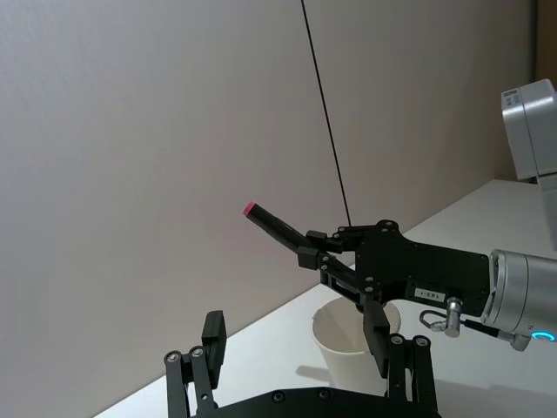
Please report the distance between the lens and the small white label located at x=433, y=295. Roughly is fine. roughly 24 cm
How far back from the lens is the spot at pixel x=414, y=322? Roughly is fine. roughly 45 cm
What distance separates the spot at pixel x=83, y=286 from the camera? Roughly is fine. roughly 41 cm
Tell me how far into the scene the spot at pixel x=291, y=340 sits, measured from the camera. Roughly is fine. roughly 48 cm
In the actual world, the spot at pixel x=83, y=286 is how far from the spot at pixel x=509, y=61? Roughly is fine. roughly 90 cm
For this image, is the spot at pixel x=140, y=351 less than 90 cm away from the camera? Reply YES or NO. YES
